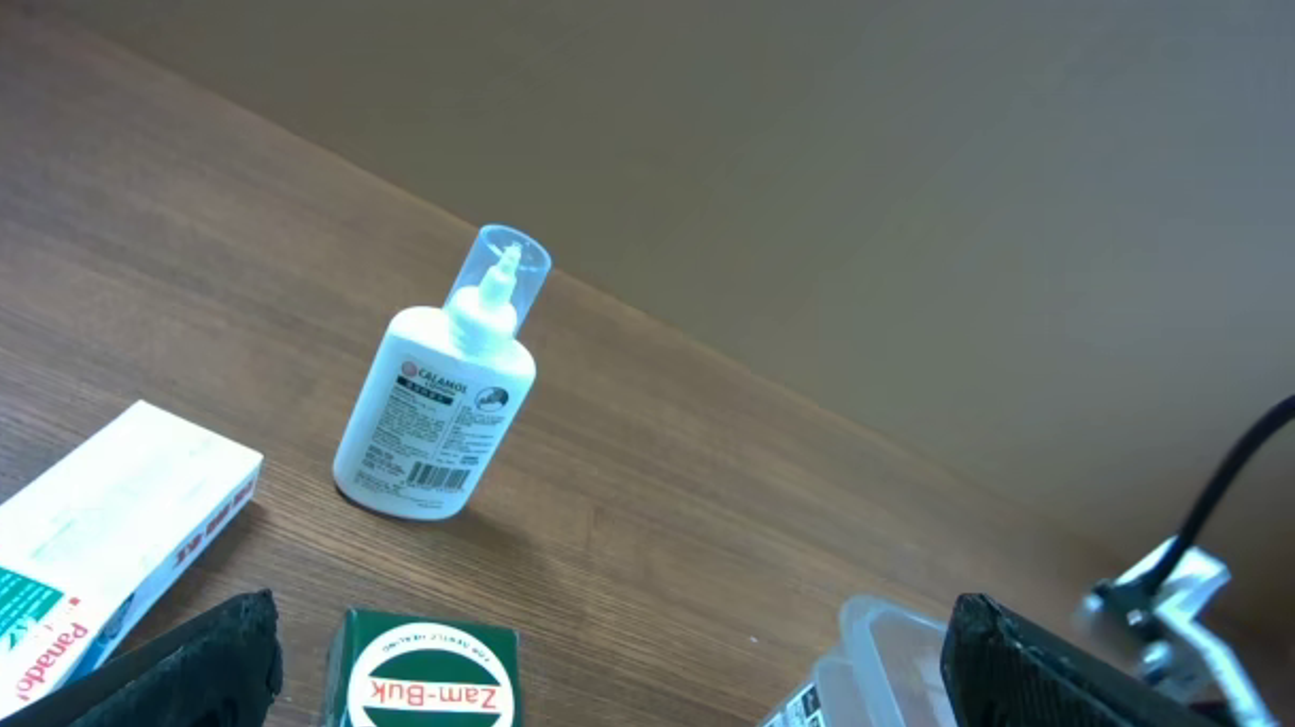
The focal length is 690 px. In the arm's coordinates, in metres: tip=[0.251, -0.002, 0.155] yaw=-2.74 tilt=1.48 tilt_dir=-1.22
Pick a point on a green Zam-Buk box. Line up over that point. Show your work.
Green Zam-Buk box: at (424, 672)
Going straight down, the gripper lands: below the picture
Gap right in the picture: about 0.006 m
Gap up in the picture: about 0.083 m
Picture right, in the arm's axes = (cos(yaw), sin(yaw)) = (cos(-2.74), sin(-2.74)) = (-0.920, -0.391)
Picture up, in the arm's axes = (-sin(yaw), cos(yaw)) = (0.391, -0.920)
Move = gap right * picture right + gap up * picture up = 0.006 * (-0.920, -0.391) + 0.083 * (0.391, -0.920) = (0.027, -0.079) m
New position = tip + move = (0.251, -0.002) + (0.027, -0.079) = (0.278, -0.081) m
Distance to move = sqrt(0.027^2 + (-0.079)^2) = 0.083 m
Lined up to begin with (within 0.02 m)? 0.083 >= 0.02, so no
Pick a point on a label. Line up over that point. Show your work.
Label: at (447, 415)
Going straight down, the gripper lands: below the picture
Gap right in the picture: about -0.021 m
Gap up in the picture: about 0.169 m
Picture right, in the arm's axes = (cos(yaw), sin(yaw)) = (cos(-2.74), sin(-2.74)) = (-0.920, -0.391)
Picture up, in the arm's axes = (-sin(yaw), cos(yaw)) = (0.391, -0.920)
Move = gap right * picture right + gap up * picture up = -0.021 * (-0.920, -0.391) + 0.169 * (0.391, -0.920) = (0.085, -0.147) m
New position = tip + move = (0.251, -0.002) + (0.085, -0.147) = (0.336, -0.149) m
Distance to move = sqrt(0.085^2 + (-0.147)^2) = 0.170 m
Lined up to begin with (within 0.02 m)? 0.170 >= 0.02, so no
